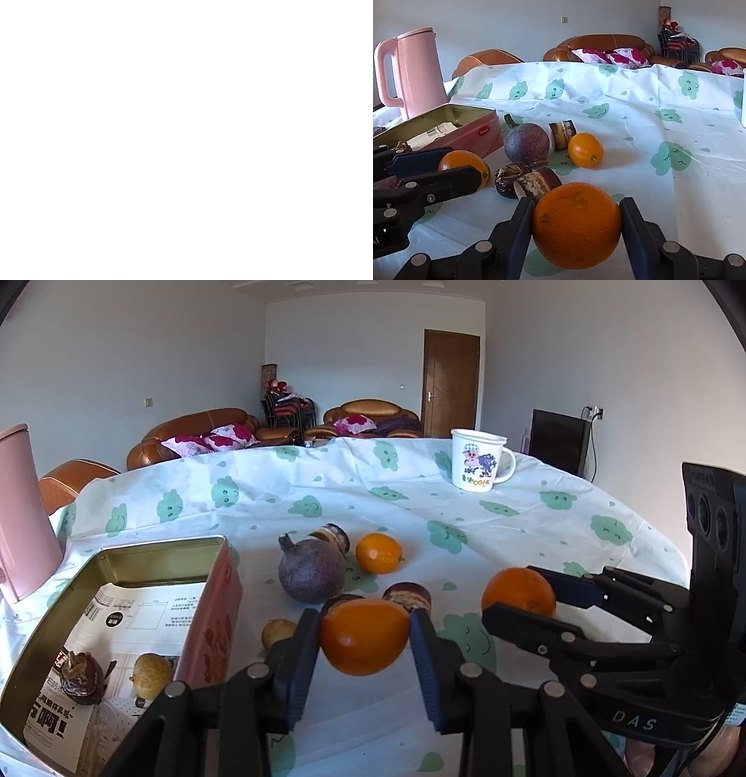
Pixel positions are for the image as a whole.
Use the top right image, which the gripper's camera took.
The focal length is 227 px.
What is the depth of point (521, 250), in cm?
8.6
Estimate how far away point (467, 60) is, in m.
1.481
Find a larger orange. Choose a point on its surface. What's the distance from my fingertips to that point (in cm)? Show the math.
Where the fingertips would meet: at (577, 206), depth ≈ 12.9 cm
Larger orange: at (577, 226), depth ≈ 9.5 cm
Forward = object depth - fingertip depth = 9.5 - 12.9 = -3.4 cm
Right of the fingertips ≈ 0.0 cm
Down from the fingertips ≈ -0.1 cm
Distance = sqrt(forward^2 + right^2 + down^2) = sqrt((-3.4)^2 + 0.0^2 + (-0.1)^2) = 3.4 cm
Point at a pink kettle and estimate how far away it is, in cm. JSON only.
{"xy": [409, 71], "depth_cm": 41.0}
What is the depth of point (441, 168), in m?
0.143
